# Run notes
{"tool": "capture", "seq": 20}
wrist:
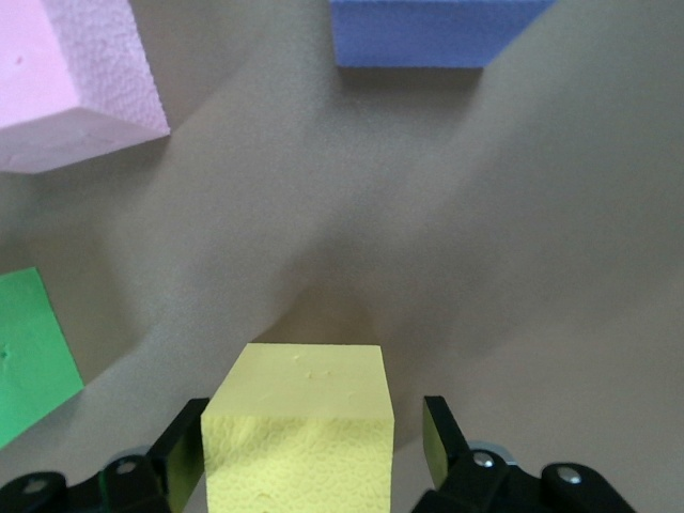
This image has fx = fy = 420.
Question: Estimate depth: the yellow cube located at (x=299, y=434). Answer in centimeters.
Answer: Approx. 12.3 cm

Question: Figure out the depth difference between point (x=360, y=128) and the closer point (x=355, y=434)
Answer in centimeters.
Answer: Approx. 4.5 cm

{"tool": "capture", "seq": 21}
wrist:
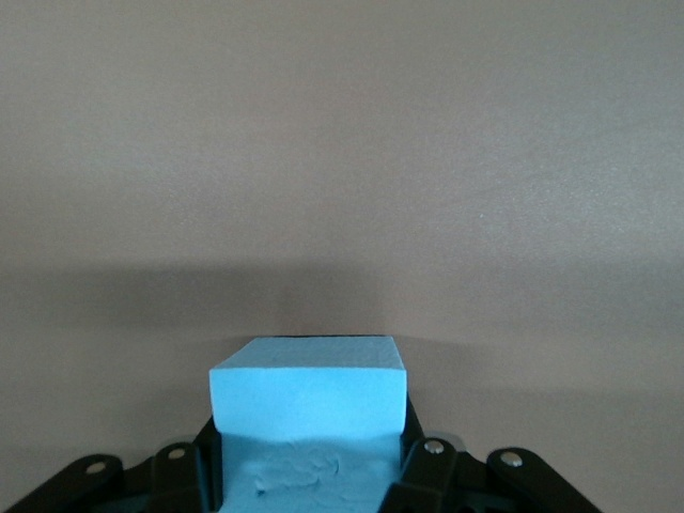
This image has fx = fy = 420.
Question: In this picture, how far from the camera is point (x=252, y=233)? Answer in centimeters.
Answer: Approx. 18.9 cm

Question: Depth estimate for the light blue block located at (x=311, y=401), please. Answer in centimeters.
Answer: Approx. 12.1 cm

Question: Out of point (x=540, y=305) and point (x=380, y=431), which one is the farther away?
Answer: Point (x=540, y=305)

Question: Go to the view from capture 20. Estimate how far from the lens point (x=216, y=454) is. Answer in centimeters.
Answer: Approx. 12.5 cm

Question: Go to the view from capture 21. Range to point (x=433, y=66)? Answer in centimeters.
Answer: Approx. 17.9 cm

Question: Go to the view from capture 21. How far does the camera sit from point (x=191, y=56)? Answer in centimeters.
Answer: Approx. 19.0 cm

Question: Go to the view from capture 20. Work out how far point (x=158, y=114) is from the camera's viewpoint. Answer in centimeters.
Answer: Approx. 16.3 cm

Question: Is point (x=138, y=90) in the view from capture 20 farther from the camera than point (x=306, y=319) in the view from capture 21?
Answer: No

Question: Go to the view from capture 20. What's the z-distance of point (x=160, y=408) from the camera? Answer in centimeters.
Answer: Approx. 19.1 cm

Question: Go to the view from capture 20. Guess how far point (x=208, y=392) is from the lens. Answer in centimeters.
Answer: Approx. 19.0 cm

